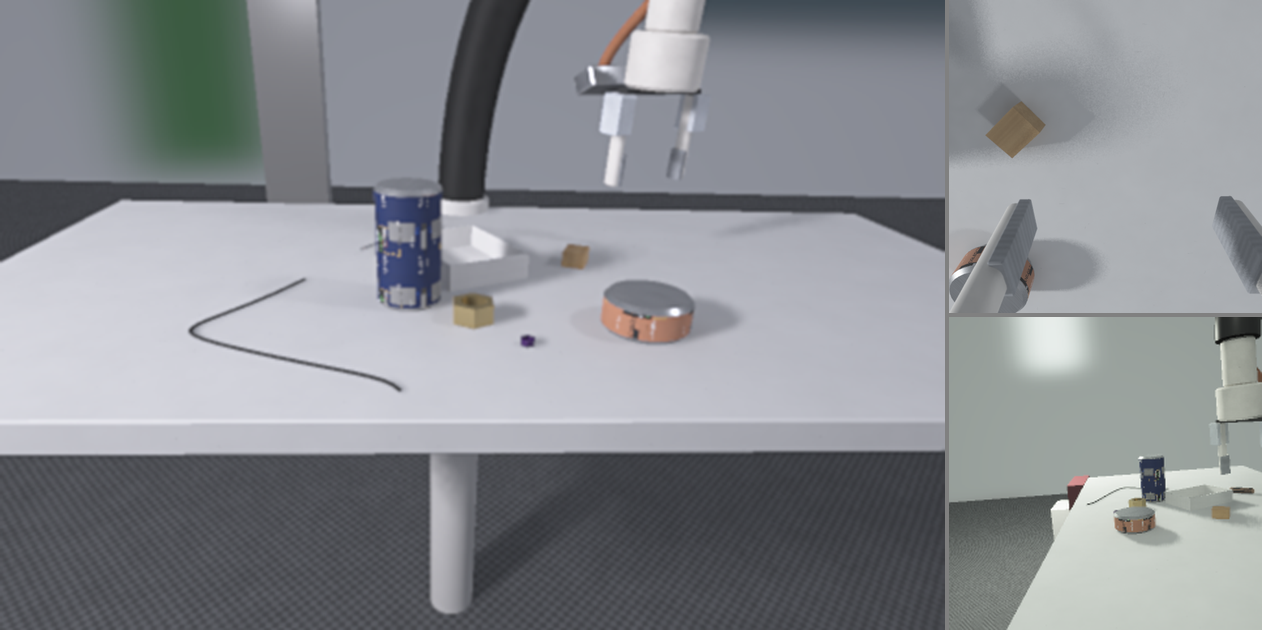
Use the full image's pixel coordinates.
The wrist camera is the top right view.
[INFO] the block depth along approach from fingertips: 8.0cm.
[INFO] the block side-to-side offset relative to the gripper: Left by 8.1cm.
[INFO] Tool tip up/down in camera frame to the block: Up.
